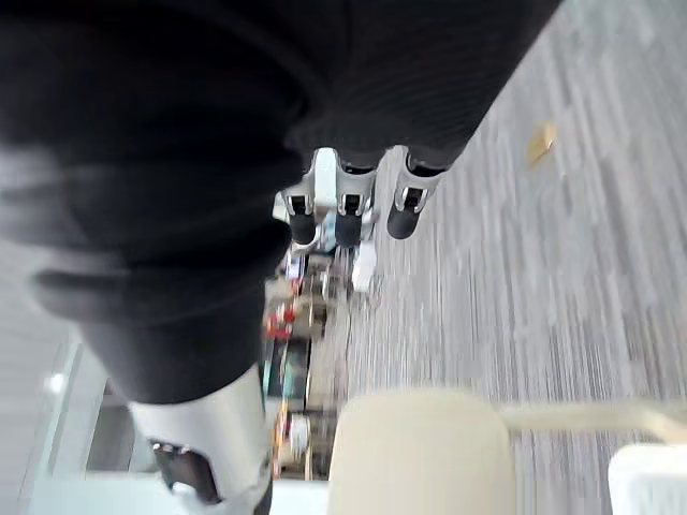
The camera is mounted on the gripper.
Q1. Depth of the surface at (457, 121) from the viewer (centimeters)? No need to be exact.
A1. approx. 7 cm

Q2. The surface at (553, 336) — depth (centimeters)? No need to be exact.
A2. approx. 93 cm

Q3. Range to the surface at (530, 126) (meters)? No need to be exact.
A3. approx. 1.08 m

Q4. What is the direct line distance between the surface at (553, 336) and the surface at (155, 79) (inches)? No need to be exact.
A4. approx. 44 in

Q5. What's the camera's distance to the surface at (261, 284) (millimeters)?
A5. approx. 63 mm

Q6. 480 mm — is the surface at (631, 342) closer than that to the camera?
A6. no

